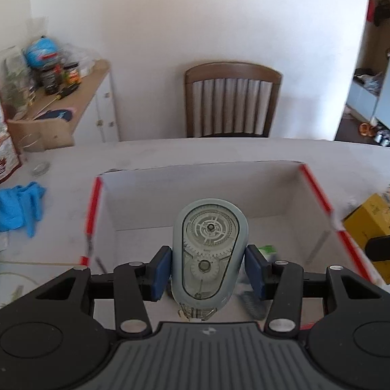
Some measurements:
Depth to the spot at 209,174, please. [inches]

Around 12.8 in.

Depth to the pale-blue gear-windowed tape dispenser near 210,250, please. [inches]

Around 5.8 in.

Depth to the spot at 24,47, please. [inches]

Around 28.5 in.

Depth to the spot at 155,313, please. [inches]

Around 10.9 in.

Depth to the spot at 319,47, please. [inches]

Around 38.7 in.

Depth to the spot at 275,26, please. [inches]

Around 35.9 in.

